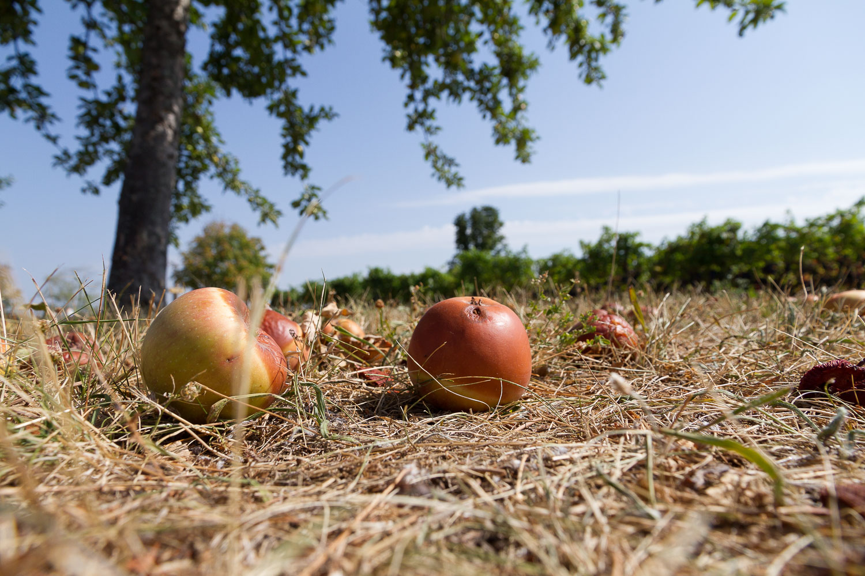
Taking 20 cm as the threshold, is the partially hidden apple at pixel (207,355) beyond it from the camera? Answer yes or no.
Yes

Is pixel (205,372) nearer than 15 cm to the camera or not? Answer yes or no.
No

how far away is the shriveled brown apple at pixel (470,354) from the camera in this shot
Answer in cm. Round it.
29

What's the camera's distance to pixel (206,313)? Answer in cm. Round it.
26

